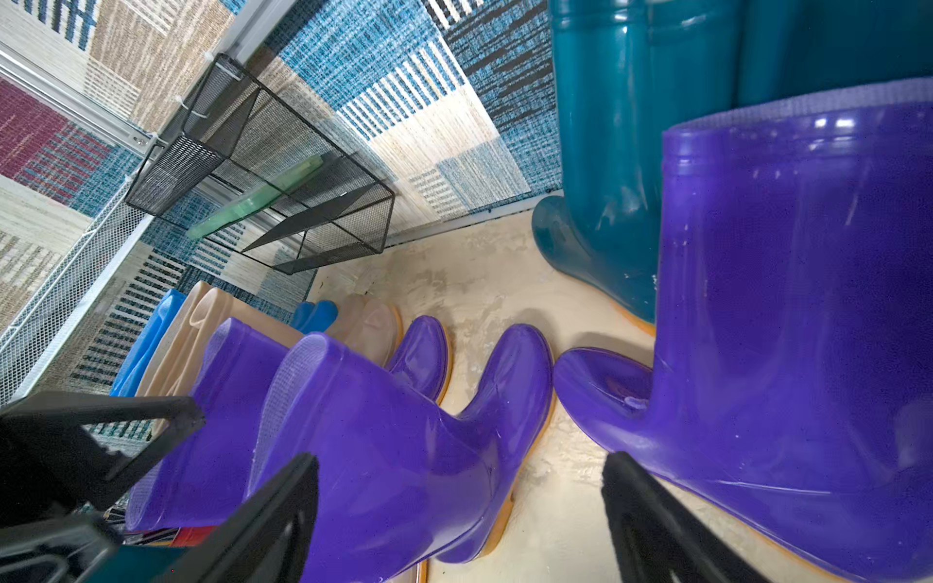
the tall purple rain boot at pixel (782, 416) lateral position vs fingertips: right 18.5 centimetres
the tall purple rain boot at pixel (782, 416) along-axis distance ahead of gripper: 7.8 centimetres
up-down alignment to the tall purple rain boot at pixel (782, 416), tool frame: down 5.9 centimetres
